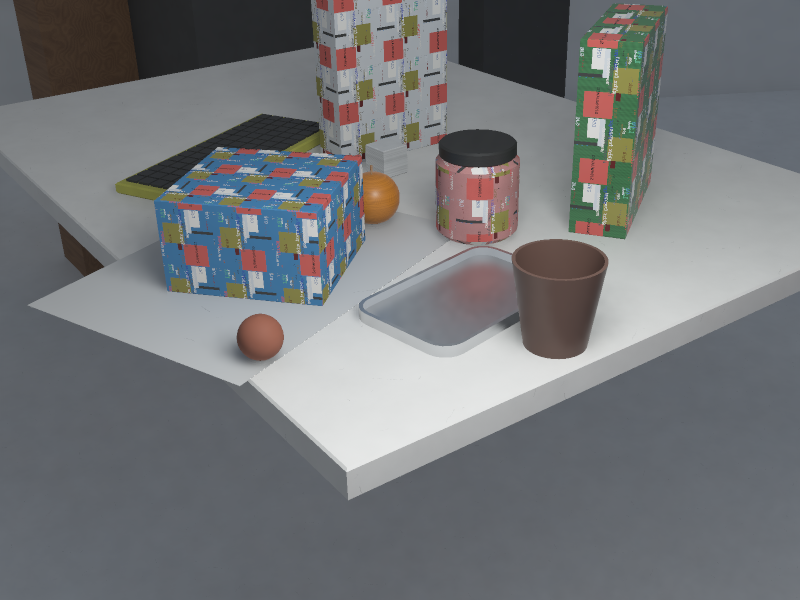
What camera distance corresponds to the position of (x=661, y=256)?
39.71 inches

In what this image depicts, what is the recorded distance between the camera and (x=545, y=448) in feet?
6.958

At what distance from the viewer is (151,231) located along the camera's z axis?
3.591 ft

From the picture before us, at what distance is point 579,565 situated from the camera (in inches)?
71.17

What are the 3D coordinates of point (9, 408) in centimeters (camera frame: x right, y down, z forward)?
(-90.7, 25.2, 230.5)

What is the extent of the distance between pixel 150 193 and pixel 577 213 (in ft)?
1.632

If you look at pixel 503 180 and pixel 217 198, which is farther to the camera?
pixel 503 180

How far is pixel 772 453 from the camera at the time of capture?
6.847 feet

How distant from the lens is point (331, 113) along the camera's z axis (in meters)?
1.243

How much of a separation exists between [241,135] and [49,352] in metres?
1.424

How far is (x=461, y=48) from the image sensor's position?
8.841 ft

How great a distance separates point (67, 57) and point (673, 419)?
1.781 meters

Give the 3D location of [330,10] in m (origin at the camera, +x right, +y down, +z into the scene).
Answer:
(-0.082, -0.343, 1.174)

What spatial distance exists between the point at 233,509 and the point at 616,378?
3.141ft

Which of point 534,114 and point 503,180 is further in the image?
point 534,114

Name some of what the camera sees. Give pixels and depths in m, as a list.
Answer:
- cube [387,157]: 1.206 m
- cup [558,302]: 0.803 m

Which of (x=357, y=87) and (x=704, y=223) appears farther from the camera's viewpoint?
(x=357, y=87)

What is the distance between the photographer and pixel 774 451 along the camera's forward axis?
209.3cm
